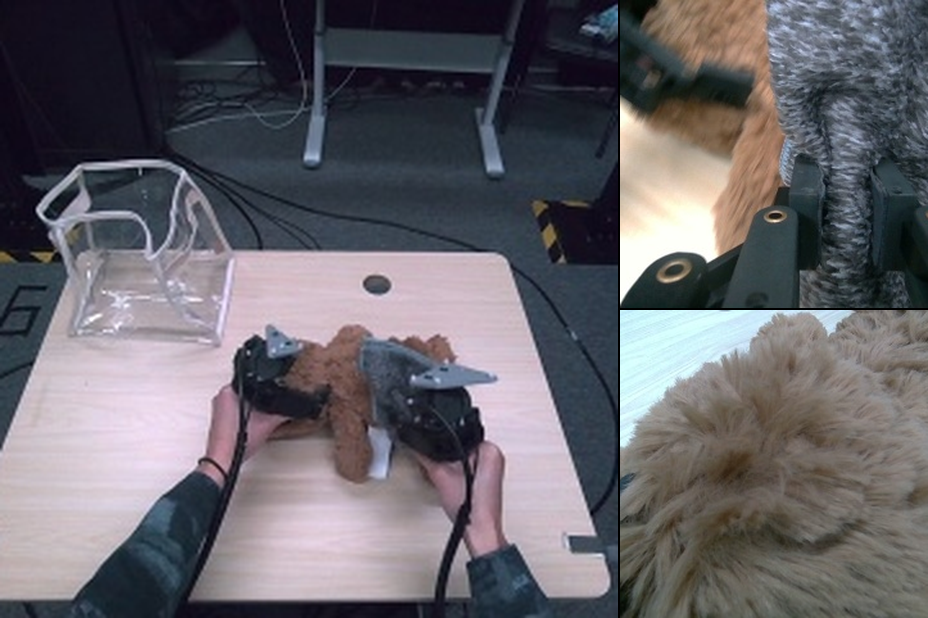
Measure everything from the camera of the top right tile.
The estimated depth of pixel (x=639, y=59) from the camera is 158 millimetres.
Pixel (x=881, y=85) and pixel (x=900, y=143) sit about 23 millimetres from each other.
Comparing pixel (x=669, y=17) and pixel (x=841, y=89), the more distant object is pixel (x=669, y=17).
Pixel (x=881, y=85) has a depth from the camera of 80 millimetres.
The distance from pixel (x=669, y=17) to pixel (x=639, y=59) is 59 millimetres.
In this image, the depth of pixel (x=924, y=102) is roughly 84 millimetres.
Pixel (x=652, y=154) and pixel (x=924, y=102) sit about 244 millimetres from each other.
